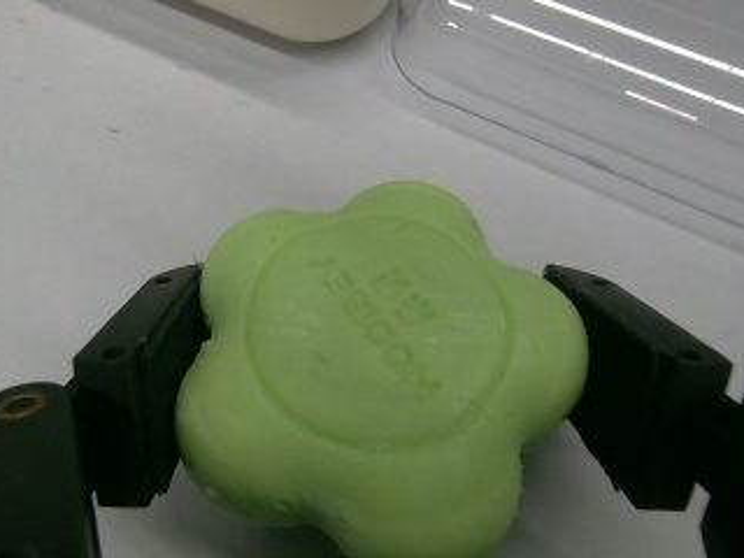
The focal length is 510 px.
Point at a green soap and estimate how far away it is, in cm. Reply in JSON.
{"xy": [389, 366], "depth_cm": 6.6}
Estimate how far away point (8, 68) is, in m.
0.143
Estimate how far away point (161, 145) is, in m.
0.133
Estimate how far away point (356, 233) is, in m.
0.076
